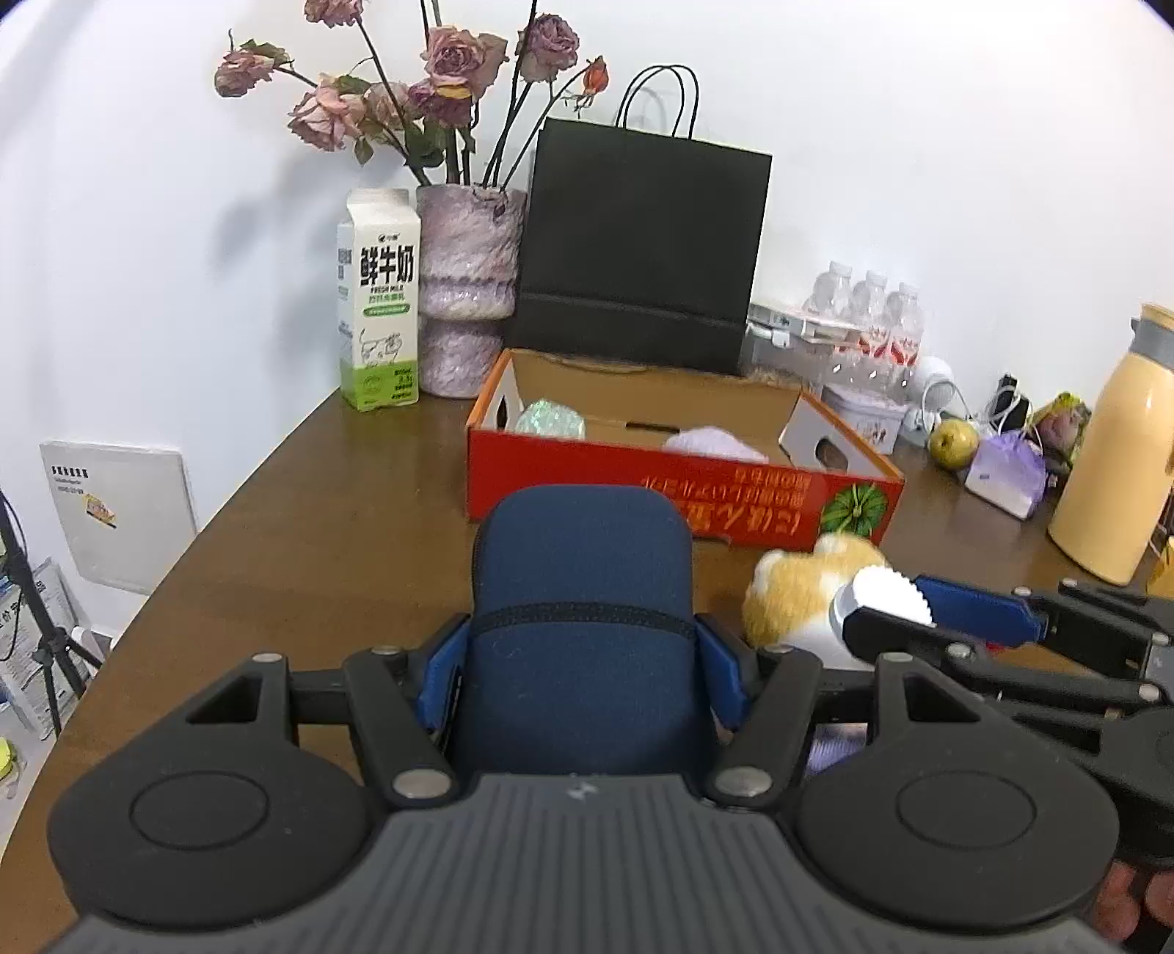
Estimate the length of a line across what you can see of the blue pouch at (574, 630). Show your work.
Actual size ≈ 5.7 cm
Endpoints: (470, 632), (696, 629)
Size in pixels = √((696 - 470)² + (632 - 629)²) = 226 px
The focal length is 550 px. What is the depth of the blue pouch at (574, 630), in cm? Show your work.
Distance from the camera = focal length · actual size / size in pixels = 550 · 5.7 / 226 = 13.9 cm
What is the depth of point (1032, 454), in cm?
53.3
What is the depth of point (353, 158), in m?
0.56
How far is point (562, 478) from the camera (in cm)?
36.2
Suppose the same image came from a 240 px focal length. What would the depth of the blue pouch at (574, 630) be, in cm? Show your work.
Distance from the camera = focal length · actual size / size in pixels = 240 · 5.7 / 226 = 6.1 cm
